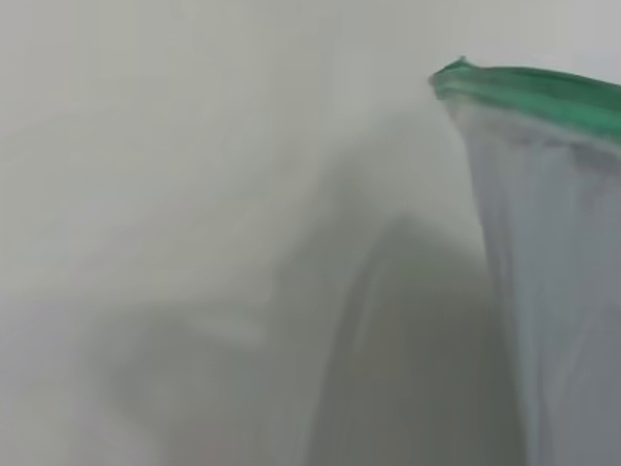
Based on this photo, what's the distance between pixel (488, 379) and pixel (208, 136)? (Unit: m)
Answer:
~0.155 m
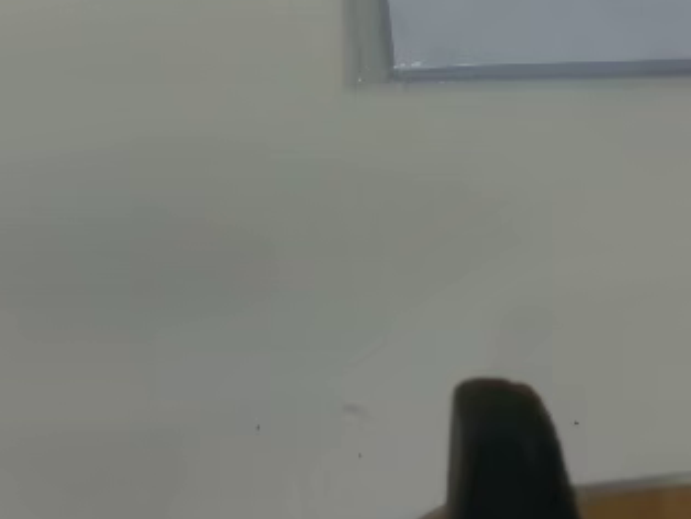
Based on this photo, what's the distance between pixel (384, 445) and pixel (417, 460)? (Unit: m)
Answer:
~0.012 m
